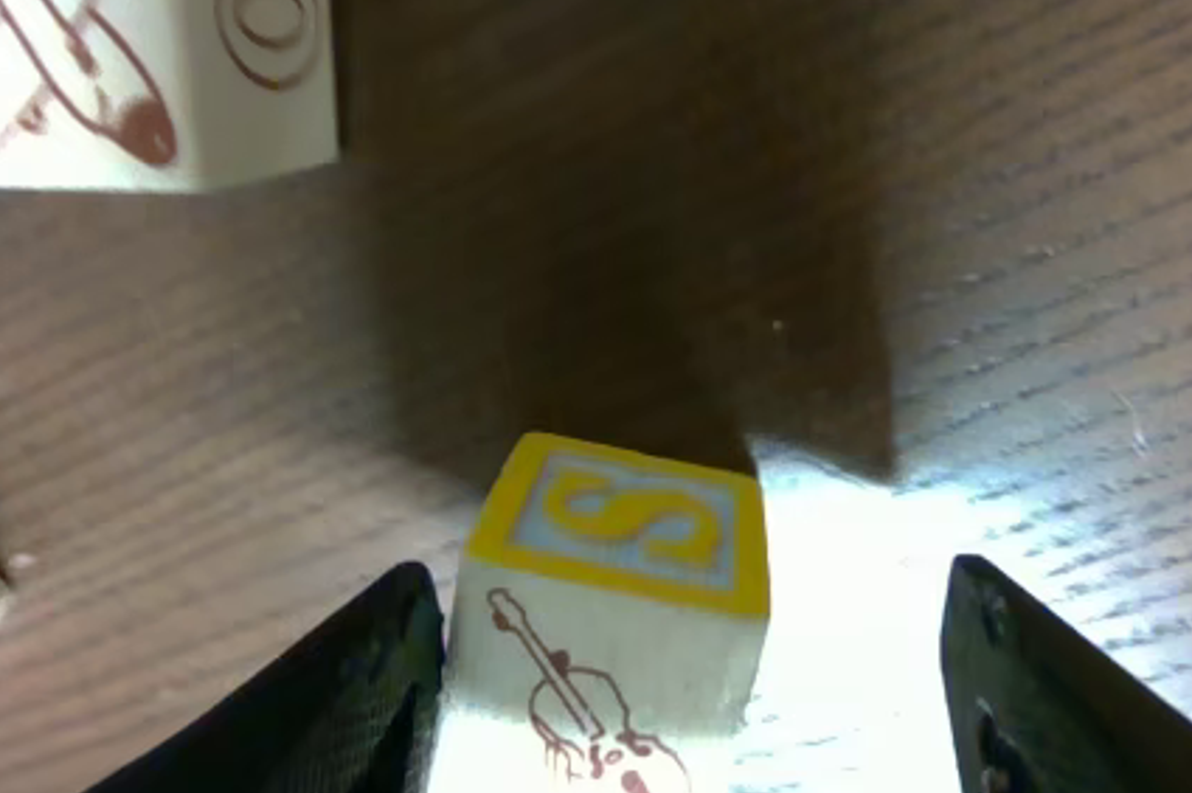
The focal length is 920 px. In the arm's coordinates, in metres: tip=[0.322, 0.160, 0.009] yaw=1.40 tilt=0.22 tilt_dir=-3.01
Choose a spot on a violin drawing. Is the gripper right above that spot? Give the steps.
Violin drawing: at (611, 757)
Where the gripper would land: (673, 640)
Gap right in the image ≈ -0.005 m
Gap up in the image ≈ -0.006 m
Image right, in the arm's axes = (cos(yaw), sin(yaw)) = (cos(1.40), sin(1.40)) = (0.170, 0.985)
Image up, in the arm's axes = (-sin(yaw), cos(yaw)) = (-0.985, 0.170)
Move = gap right × image right + gap up × image up = -0.005 × (0.170, 0.985) + (-0.006) × (-0.985, 0.170) = (0.005, -0.006) m
Target = tip + move = (0.322, 0.160) + (0.005, -0.006) = (0.327, 0.154) m
Length of the move = √(0.005² + (-0.006)²) = 0.008 m
Lined up (within 0.02 m)? 0.008 < 0.02, so yes
